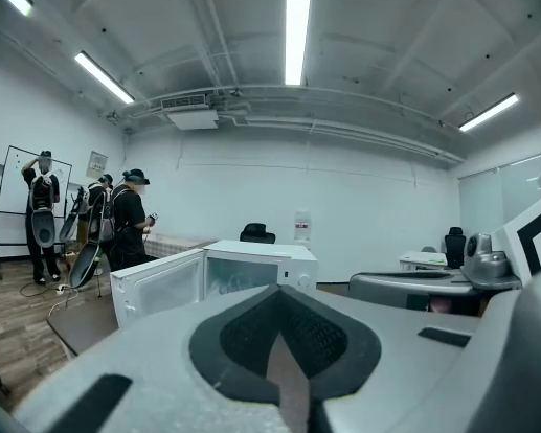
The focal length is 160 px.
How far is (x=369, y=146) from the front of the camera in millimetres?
2702

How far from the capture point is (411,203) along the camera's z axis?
2.582 m

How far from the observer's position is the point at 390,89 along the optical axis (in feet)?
6.673

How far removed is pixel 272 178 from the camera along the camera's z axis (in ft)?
9.143

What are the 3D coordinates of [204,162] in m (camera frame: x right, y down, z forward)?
(-1.305, -1.051, 2.891)

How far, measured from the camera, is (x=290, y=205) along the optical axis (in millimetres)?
2738

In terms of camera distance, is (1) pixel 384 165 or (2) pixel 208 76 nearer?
(2) pixel 208 76

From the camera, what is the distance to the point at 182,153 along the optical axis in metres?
2.933

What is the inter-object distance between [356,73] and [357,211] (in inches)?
99.59

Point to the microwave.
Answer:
(255, 263)

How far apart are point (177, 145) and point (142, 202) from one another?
1440 millimetres

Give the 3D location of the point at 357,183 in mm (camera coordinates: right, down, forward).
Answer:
(1626, -611, 2678)

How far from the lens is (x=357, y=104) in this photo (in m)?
2.188

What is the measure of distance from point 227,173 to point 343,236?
2.432 m

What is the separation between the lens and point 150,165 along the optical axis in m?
2.962

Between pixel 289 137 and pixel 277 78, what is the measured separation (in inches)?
43.13

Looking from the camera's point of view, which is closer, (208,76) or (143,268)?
(143,268)
